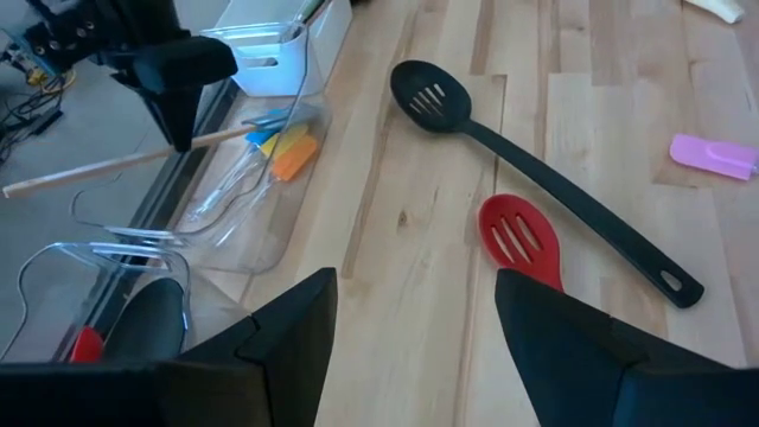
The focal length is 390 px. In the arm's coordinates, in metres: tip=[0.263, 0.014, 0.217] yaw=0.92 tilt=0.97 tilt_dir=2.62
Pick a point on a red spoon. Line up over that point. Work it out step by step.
Red spoon: pixel (517, 233)
Where the gripper would land: (452, 407)
Error right in the image: about 0.071 m
Error up in the image: about 0.132 m
Image right, in the arm's axes = (cos(yaw), sin(yaw)) = (cos(0.92), sin(0.92)) = (0.606, 0.796)
Image up, in the arm's axes = (-sin(yaw), cos(yaw)) = (-0.796, 0.606)
Move = error right * image right + error up * image up = 0.071 * (0.606, 0.796) + 0.132 * (-0.796, 0.606) = (-0.062, 0.137) m
Target = tip + move = (0.263, 0.014) + (-0.062, 0.137) = (0.201, 0.151) m
Length of the move = sqrt((-0.062)^2 + 0.137^2) = 0.150 m
Lined up already (within 0.02 m)? 0.150 >= 0.02, so no
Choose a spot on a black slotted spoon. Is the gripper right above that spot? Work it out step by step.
Black slotted spoon: pixel (433, 99)
Where the gripper would land: (452, 407)
Error right in the image: about 0.014 m (measured parallel to the ground, though from here the point appears left of the landing spot)
Error up in the image: about 0.309 m
Image right, in the arm's axes = (cos(yaw), sin(yaw)) = (cos(0.92), sin(0.92)) = (0.606, 0.796)
Image up, in the arm's axes = (-sin(yaw), cos(yaw)) = (-0.796, 0.606)
Move = error right * image right + error up * image up = 0.014 * (0.606, 0.796) + 0.309 * (-0.796, 0.606) = (-0.237, 0.198) m
Target = tip + move = (0.263, 0.014) + (-0.237, 0.198) = (0.026, 0.212) m
Length of the move = sqrt((-0.237)^2 + 0.198^2) = 0.309 m
Lined up (within 0.02 m)? 0.309 >= 0.02, so no
